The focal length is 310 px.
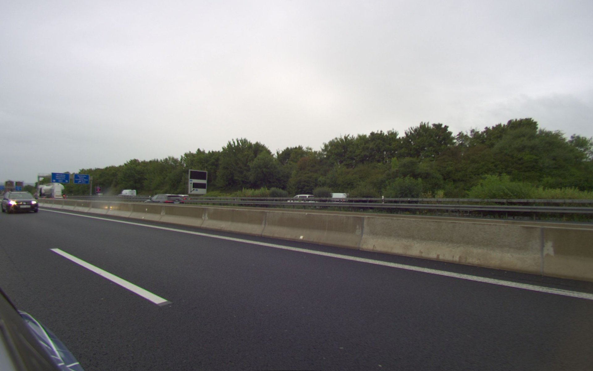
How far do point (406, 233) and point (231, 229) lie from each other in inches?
243

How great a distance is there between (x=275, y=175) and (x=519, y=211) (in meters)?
45.4

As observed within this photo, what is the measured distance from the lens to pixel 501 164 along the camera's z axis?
39479mm

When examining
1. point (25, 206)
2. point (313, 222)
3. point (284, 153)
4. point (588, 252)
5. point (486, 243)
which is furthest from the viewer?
point (284, 153)

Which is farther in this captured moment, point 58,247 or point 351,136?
point 351,136

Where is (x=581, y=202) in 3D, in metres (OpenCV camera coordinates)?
(15.51, 0.92, 16.51)

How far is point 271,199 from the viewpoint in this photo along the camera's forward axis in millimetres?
32033

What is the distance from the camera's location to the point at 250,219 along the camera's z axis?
1043 cm

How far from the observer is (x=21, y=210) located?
2274cm

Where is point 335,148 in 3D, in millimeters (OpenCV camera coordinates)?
(8713, -6860, 61181)

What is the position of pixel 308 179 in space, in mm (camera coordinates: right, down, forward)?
(3028, -823, 55680)

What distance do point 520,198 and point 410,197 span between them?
685 centimetres

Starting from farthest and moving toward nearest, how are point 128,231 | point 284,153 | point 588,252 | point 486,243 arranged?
1. point 284,153
2. point 128,231
3. point 486,243
4. point 588,252

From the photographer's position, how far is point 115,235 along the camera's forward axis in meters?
10.6

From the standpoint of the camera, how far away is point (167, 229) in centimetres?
1212

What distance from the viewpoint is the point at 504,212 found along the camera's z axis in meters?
20.3

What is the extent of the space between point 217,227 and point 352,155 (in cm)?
4862

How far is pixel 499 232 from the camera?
5776 millimetres

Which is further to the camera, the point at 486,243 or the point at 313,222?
the point at 313,222

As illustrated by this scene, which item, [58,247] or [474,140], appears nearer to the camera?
[58,247]

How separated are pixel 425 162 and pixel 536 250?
43588 millimetres

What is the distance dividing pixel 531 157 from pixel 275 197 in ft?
104

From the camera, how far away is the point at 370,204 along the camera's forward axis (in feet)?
88.9
